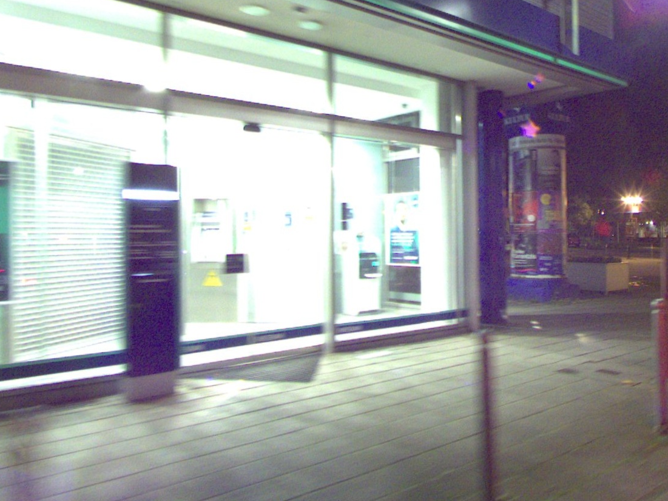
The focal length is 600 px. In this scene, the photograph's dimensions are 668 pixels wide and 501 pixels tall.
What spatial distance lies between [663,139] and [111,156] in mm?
64300

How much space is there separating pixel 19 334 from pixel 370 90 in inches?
209

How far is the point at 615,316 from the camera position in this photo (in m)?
9.60

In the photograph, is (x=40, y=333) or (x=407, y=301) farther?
(x=407, y=301)

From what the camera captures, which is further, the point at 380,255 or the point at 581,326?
the point at 380,255

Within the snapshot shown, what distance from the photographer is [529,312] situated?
33.2 feet

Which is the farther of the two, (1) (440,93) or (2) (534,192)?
(2) (534,192)

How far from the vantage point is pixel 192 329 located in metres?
9.48

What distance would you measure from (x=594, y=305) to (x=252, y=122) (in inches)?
311

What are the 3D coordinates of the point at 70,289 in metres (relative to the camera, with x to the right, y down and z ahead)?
(-3.22, 0.45, 7.67)

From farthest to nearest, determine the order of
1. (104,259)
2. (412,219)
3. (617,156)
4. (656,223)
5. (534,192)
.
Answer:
(656,223) > (617,156) > (534,192) > (412,219) > (104,259)

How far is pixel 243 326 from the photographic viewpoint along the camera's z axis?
9.36 meters

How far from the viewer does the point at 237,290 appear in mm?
9663

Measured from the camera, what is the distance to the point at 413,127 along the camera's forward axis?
7815mm

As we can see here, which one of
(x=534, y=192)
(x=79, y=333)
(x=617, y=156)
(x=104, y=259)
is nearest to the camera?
(x=104, y=259)

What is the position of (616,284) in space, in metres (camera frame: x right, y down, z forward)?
(6.66, 0.79, 13.85)

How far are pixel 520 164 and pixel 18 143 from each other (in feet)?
30.6

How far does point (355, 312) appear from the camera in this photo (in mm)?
10268

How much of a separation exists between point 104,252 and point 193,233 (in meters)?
4.29

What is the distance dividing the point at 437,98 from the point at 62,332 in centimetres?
571

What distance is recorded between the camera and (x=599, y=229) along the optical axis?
64637 mm

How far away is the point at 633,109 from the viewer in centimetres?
5425

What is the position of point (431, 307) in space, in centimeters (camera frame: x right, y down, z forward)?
(142, 78, 865)
